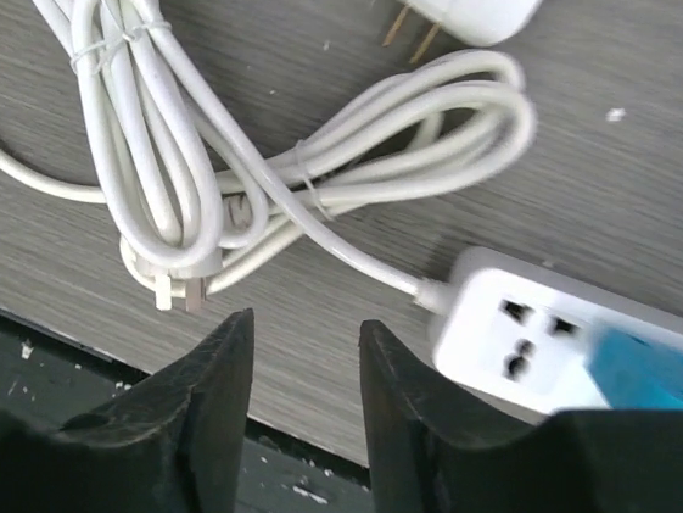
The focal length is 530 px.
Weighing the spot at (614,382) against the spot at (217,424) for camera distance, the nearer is the spot at (217,424).
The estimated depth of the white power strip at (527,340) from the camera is 20 centimetres.
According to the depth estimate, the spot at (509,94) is 17 centimetres from the camera.
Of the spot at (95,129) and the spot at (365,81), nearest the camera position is the spot at (95,129).
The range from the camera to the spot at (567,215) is 22 centimetres.
